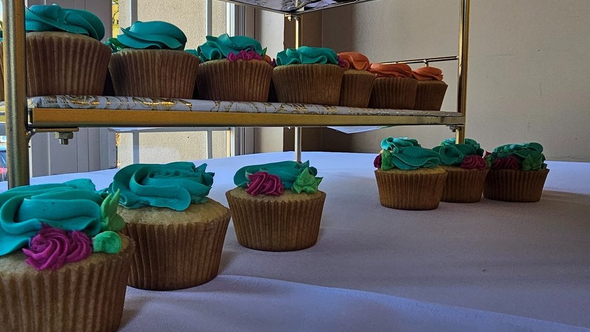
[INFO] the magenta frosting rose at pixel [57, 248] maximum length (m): 0.022
